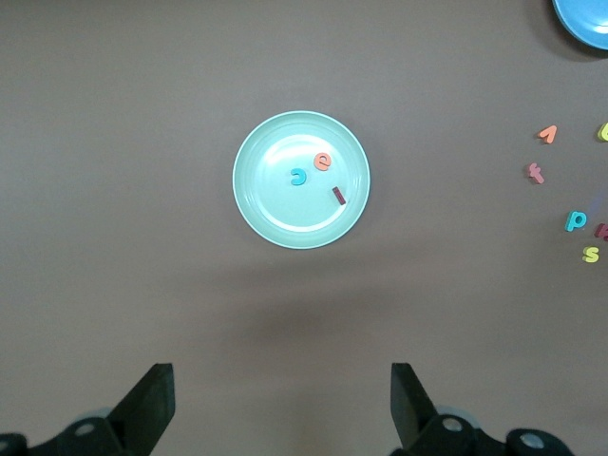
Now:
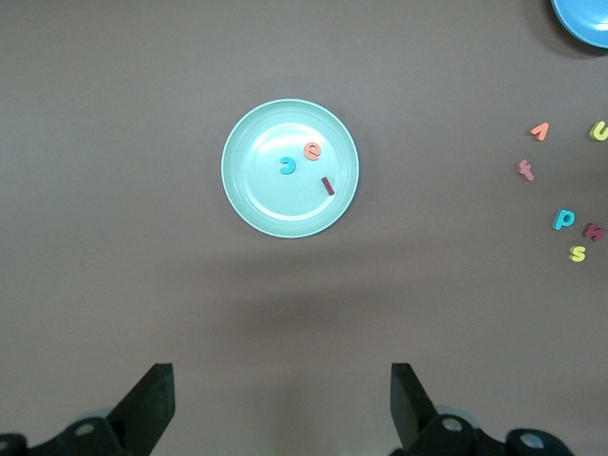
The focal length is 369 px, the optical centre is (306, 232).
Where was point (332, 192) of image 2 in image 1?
[343, 201]
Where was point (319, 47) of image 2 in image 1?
[326, 58]
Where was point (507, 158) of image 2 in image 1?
[516, 161]
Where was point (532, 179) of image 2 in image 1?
[542, 181]
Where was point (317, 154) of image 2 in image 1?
[328, 164]
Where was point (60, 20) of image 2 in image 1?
[70, 41]
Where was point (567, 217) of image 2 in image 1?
[579, 218]
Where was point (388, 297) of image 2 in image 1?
[402, 305]
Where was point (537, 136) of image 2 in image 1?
[545, 139]
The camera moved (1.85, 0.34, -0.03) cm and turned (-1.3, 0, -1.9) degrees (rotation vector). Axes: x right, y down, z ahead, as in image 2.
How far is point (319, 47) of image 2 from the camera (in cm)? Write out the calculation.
Match in image 1: (326, 58)
Lens distortion: small
With the camera's turn undone = (326, 58) rotated by (1.3, 0, 1.9) degrees = (332, 48)
Shift in x = 332 − 319 = 13 px
Pixels from centre = 332 − 306 = 26 px
Depth = (focal length × move right − pixels from centre × move ahead) ÷ shift = (369 × 1.85 − 26 × (-0.03)) ÷ 13 = (682.65 − (-0.78)) ÷ 13 = 683.43 ÷ 13 = 52.6 cm
